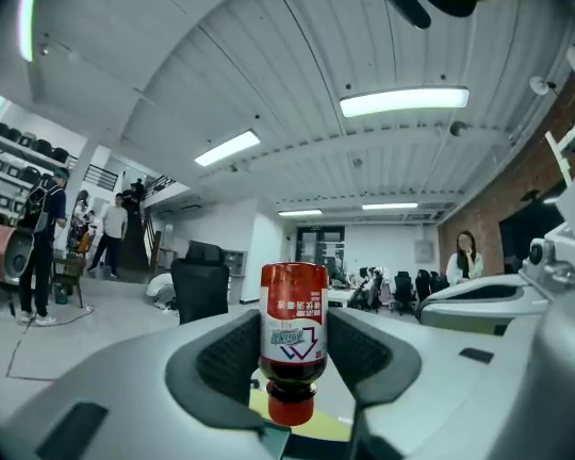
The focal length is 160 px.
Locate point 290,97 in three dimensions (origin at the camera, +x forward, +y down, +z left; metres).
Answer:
(1.483, -1.466, -0.022)

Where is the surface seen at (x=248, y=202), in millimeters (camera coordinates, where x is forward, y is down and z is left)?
(4088, -707, 1011)

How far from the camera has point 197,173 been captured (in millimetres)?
3211

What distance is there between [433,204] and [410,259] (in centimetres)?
175.3

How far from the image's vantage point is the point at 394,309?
3792 millimetres

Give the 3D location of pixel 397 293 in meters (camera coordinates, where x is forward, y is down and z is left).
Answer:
(3.768, 1.771, -3.066)

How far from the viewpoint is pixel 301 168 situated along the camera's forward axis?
9.385 feet

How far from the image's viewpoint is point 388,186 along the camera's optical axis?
2.987 meters

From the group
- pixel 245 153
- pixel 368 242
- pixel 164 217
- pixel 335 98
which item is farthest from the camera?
pixel 164 217

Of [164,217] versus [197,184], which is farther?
[164,217]

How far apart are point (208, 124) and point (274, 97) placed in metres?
1.032

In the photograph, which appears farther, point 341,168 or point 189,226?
point 189,226

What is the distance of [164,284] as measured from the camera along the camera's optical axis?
2.320m

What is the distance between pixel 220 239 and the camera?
163.24 inches

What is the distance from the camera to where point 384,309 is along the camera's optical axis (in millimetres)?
3828

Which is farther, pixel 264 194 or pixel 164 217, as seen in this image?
pixel 164 217

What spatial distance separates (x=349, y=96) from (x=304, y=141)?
1.110 m

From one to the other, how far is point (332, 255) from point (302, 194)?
2.294 m

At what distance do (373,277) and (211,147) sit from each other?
3.800m

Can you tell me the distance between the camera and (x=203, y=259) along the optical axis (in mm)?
1125

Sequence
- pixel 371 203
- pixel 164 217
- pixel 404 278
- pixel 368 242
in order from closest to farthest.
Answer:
1. pixel 371 203
2. pixel 404 278
3. pixel 368 242
4. pixel 164 217

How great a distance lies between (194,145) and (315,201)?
2.992m

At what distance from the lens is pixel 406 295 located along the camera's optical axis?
367.3 centimetres
